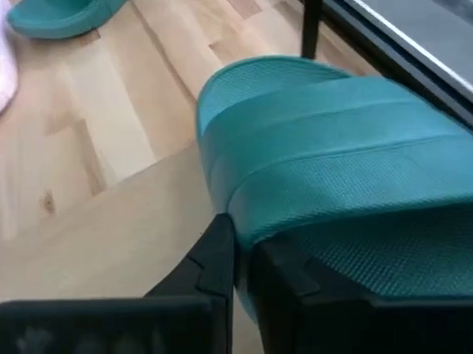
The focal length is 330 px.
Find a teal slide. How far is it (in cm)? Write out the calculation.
Location: (50, 16)
Edges: (8, 16), (110, 16)
Apparent span = 110 - 8 = 102 px
Real span ~ 10.7 cm
Depth = focal length * real span / apparent span = 330 * 10.7 / 102 = 34.6 cm
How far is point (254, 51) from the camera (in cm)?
28.8
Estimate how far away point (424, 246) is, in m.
0.113
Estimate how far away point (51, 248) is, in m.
0.183
